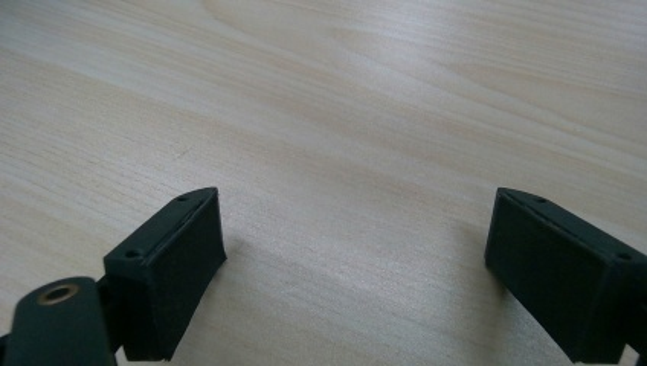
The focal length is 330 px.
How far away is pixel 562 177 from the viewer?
0.379 feet

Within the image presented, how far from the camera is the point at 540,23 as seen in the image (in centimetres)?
15.4

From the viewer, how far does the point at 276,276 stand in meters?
0.10

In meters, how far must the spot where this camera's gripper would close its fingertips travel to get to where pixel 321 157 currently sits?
0.02

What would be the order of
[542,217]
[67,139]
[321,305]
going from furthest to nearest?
[67,139]
[321,305]
[542,217]

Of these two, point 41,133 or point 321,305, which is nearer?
point 321,305

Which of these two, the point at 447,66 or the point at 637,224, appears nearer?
the point at 637,224

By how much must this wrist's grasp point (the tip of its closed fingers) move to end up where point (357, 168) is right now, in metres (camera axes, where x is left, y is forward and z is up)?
(-0.004, 0.005, 0.012)

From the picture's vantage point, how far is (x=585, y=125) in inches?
4.96

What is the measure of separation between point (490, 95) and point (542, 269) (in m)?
0.09

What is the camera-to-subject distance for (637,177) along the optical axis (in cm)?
11.5

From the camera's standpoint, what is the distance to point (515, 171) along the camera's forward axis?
11.7cm

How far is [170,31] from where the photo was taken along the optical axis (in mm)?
153

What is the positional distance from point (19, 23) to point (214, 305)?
0.17 meters

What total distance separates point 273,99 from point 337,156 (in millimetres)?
37

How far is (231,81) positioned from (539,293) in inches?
4.97

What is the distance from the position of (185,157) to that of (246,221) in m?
0.04

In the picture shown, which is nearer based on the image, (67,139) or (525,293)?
(525,293)

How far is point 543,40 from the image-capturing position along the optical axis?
0.15 m

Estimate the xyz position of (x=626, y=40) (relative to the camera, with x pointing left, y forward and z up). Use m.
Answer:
(-0.137, 0.149, 0.064)

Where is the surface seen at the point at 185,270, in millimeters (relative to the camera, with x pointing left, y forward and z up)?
(29, 70, -19)

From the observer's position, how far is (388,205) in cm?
11.1

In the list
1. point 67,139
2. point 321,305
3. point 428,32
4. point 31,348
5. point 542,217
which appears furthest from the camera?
point 428,32

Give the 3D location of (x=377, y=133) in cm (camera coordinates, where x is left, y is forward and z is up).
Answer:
(-2.1, 12.5, 1.9)

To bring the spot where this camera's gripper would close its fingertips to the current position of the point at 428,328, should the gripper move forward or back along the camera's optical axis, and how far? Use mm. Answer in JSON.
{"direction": "back", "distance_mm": 20}

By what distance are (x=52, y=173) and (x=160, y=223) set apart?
8.0cm

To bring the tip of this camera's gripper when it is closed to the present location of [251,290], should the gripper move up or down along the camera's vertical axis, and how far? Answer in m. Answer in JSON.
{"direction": "down", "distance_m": 0.025}
